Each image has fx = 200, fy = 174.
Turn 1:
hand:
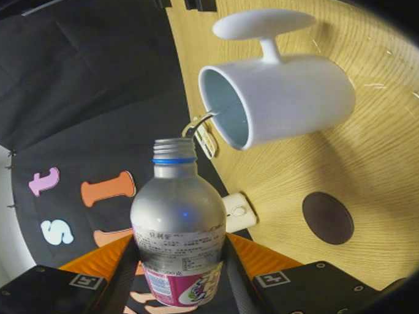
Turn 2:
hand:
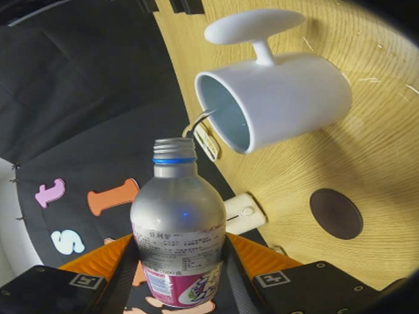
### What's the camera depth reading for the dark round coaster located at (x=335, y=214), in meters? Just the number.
0.198

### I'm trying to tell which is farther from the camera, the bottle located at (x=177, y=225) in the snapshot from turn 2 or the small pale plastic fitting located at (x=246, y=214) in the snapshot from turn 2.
small pale plastic fitting

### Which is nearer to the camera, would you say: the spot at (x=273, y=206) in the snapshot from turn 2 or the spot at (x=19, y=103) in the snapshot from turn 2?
spot at (x=273, y=206) in the snapshot from turn 2

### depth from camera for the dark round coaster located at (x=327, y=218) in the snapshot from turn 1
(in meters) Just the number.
0.201

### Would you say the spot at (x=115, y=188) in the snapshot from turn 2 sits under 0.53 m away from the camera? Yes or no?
no

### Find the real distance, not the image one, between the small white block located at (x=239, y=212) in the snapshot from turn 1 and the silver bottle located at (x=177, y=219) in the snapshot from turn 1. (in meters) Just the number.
0.411

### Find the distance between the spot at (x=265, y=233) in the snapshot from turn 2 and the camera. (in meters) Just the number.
0.549

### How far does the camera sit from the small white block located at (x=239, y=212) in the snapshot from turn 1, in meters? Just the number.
0.482

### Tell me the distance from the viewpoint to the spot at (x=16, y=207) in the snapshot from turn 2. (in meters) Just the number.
1.029

